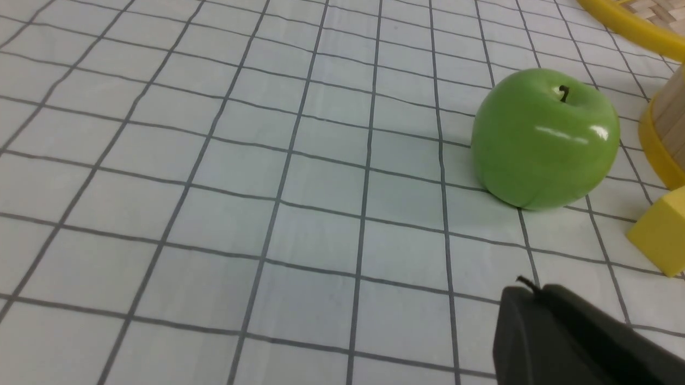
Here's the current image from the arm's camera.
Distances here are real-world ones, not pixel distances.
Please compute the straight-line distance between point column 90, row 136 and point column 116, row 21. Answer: 120 millimeters
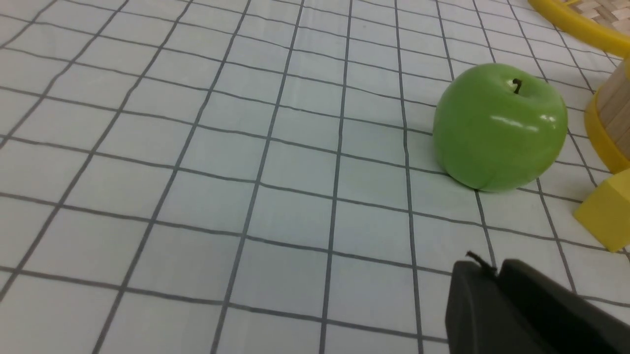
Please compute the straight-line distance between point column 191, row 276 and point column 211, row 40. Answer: 213 millimeters
